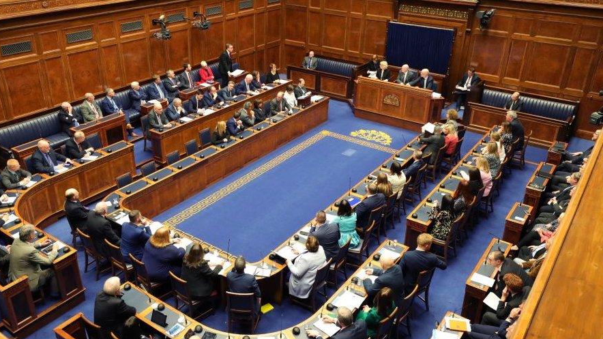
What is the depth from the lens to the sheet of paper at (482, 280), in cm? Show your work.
Opposite edges: (471, 276), (493, 284)
Actual size parallel to the image plane ~ 33.1 cm
Size in the image = sqrt((493 - 471)**2 + (284 - 276)**2) = 23 px
Focal length ~ 490 px
Distance = focal length * actual size / size in the image = 490 * 33.1 / 23 = 705.2 cm
